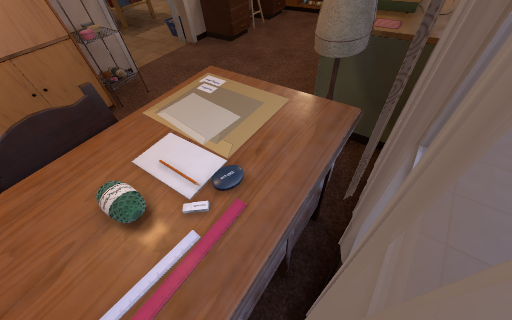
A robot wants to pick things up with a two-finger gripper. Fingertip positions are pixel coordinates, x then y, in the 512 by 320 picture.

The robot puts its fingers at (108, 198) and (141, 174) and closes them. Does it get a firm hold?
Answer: No

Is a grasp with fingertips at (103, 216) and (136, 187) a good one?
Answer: Yes

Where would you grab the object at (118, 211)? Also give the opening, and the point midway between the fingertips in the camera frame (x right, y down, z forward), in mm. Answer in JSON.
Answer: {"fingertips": [[103, 216], [137, 188]], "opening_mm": 90, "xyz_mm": [-319, 99, 518]}

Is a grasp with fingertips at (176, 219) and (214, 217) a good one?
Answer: No

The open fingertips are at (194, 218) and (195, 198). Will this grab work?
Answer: Yes

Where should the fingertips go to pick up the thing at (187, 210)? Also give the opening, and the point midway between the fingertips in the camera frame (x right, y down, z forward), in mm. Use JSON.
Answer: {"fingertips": [[195, 216], [197, 200]], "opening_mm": 43, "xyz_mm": [-145, 117, 532]}

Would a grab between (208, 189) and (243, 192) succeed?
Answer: No

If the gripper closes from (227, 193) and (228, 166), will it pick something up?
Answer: Yes

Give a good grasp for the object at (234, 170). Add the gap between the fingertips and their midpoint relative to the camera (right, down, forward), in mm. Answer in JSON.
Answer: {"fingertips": [[210, 183], [244, 184]], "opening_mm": 90, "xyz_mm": [-76, 63, 572]}

